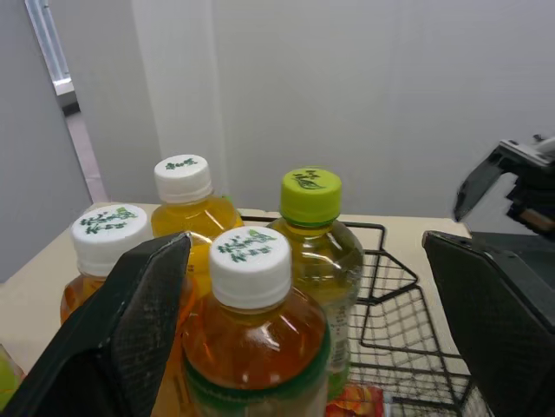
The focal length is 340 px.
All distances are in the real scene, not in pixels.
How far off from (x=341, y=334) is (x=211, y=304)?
101 millimetres

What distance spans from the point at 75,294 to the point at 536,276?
0.16 meters

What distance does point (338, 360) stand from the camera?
0.22 metres

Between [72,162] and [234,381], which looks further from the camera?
[72,162]

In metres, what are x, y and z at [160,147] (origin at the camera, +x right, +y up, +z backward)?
(-0.280, 0.146, -0.800)

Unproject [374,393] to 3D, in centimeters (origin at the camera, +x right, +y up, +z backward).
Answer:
(8.5, -16.3, -29.6)

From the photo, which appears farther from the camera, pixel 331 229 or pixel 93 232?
pixel 331 229

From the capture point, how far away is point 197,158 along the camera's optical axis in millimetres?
191

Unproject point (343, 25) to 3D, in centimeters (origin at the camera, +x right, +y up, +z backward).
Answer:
(16.9, 47.5, -86.8)

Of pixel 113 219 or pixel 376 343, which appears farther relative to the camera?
pixel 376 343

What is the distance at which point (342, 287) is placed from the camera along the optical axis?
17.9 cm

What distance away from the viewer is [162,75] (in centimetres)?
76.7

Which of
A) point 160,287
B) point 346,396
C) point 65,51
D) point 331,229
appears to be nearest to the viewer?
point 160,287

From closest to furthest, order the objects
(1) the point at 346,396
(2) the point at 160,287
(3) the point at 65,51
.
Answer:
(2) the point at 160,287, (1) the point at 346,396, (3) the point at 65,51

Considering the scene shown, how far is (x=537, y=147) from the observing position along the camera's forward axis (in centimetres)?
23.9

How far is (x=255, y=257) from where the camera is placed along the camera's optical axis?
0.12 m

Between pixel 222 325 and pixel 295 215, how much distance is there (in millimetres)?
66

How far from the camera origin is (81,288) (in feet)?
0.46

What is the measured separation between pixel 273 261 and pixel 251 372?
0.04 metres

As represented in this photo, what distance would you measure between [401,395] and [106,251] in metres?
0.30

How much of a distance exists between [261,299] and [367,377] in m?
0.26

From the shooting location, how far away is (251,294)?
0.12 m

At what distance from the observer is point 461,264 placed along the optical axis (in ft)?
0.26
